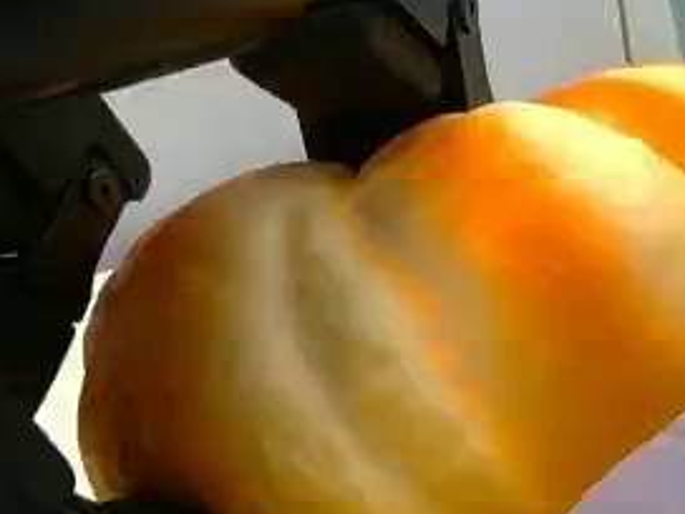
pixel x=628, y=507 depth estimate: 211 millimeters
est. distance pixel x=572, y=23 to pixel x=522, y=56: 27 millimeters
pixel x=593, y=44 depth beyond pixel x=656, y=479: 249 millimeters
viewer distance to pixel x=572, y=23: 457 millimeters
straight-line distance pixel x=628, y=507 to pixel x=656, y=479: 9 millimeters
pixel x=522, y=56 observed depth: 461 millimeters
